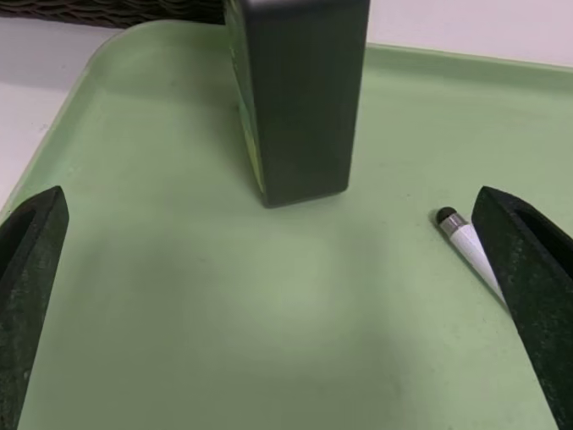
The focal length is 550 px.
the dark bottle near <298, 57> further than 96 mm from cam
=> Yes.
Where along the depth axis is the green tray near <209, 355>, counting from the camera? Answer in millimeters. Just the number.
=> 192
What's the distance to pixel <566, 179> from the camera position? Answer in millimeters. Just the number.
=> 230
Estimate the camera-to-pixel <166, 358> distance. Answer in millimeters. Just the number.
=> 191
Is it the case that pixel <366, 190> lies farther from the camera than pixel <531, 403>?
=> Yes.
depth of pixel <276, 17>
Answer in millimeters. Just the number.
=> 139
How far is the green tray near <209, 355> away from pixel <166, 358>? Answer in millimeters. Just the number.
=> 16
